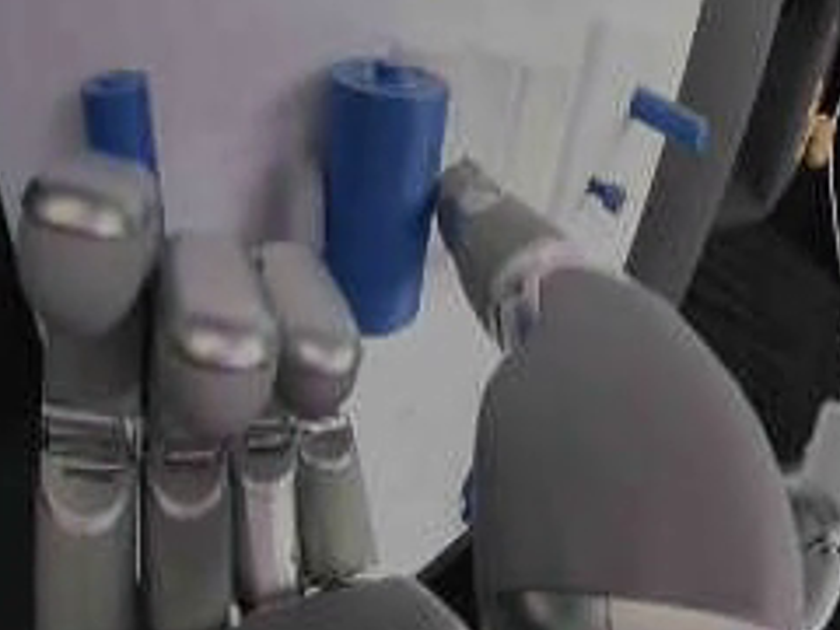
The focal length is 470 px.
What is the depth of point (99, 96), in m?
0.077
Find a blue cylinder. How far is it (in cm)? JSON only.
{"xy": [386, 120], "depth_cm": 10.5}
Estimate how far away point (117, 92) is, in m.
0.078
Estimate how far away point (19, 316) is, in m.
0.097
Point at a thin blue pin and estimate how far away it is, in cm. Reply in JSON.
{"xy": [652, 110], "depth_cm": 20.9}
